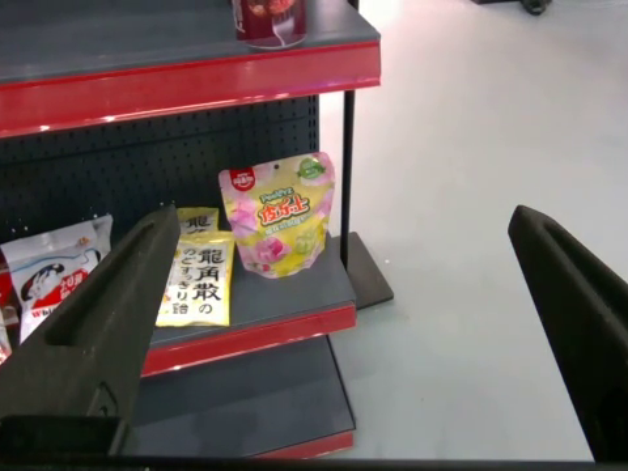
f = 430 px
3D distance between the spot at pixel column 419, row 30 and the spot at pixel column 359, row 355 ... 221 cm
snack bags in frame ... Yep
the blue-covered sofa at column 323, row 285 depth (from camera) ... Not in this picture
